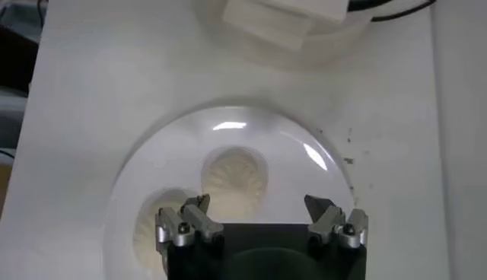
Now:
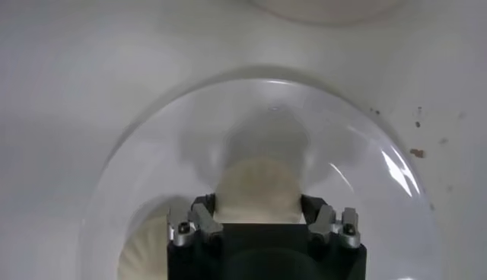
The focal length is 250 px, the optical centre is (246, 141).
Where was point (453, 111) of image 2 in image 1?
[373, 131]
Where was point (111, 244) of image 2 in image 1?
[123, 227]
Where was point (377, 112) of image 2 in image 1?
[321, 131]
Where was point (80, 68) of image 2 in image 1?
[101, 94]
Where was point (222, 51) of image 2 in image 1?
[209, 85]
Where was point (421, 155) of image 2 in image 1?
[352, 162]
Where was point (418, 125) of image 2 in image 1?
[349, 140]
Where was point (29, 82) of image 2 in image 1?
[60, 104]
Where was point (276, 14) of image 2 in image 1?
[249, 60]
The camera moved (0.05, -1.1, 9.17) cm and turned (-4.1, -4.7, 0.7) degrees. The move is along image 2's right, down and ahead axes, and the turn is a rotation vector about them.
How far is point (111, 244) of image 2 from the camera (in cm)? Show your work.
Same point in image 1: (123, 227)
Lens distortion: small
Corrected for the turn = (123, 227) rotated by (4.1, 4.7, -0.7) degrees = (151, 206)
Shift in x = 151 − 111 = 40 px
Pixels from centre = 151 − 246 = -95 px
Depth = (focal length × move right − pixels from centre × move ahead) ÷ shift = (250 × 0.05 − (-95) × 9.17) ÷ 40 = (12.5 − (-871.15)) ÷ 40 = 883.65 ÷ 40 = 22.1 cm
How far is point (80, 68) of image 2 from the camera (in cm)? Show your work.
Same point in image 1: (101, 94)
Lens distortion: small
Corrected for the turn = (101, 94) rotated by (4.1, 4.7, -0.7) degrees = (125, 79)
Shift in x = 125 − 80 = 45 px
Pixels from centre = 125 − 246 = -121 px
Depth = (focal length × move right − pixels from centre × move ahead) ÷ shift = (250 × 0.05 − (-121) × 9.17) ÷ 45 = (12.5 − (-1109.57)) ÷ 45 = 1122.07 ÷ 45 = 24.9 cm
